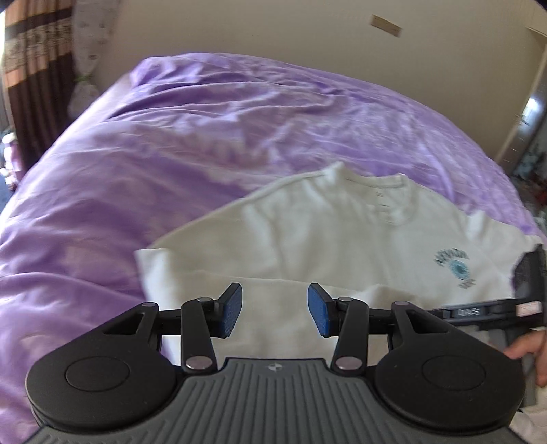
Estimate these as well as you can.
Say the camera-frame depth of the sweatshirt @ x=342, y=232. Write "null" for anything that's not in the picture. 13.6 inches.
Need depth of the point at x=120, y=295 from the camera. 7.7 inches.
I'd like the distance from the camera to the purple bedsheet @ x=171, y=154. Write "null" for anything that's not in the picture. 13.0 inches.
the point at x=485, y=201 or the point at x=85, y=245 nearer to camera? The point at x=85, y=245.
